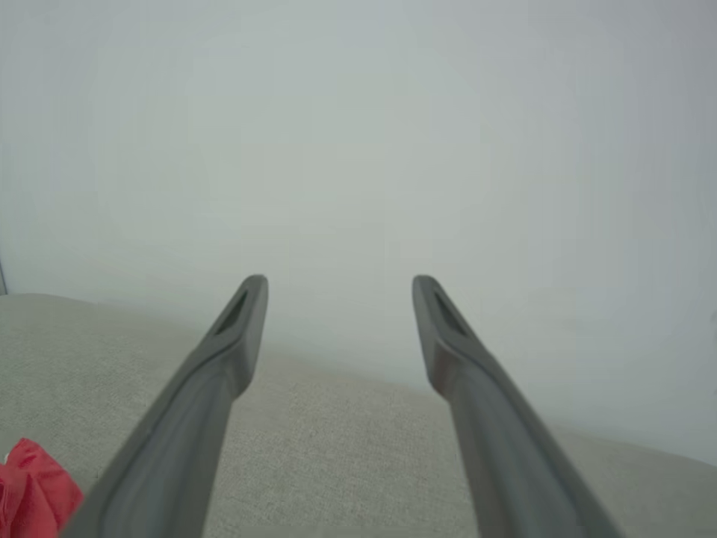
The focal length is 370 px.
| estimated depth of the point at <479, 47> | 46.5 cm |
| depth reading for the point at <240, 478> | 28.2 cm |
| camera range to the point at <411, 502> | 28.4 cm |
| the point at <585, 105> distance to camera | 44.9 cm |
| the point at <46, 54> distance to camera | 65.4 cm |
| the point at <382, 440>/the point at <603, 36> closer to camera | the point at <382, 440> |
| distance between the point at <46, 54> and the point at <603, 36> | 94.1 cm |
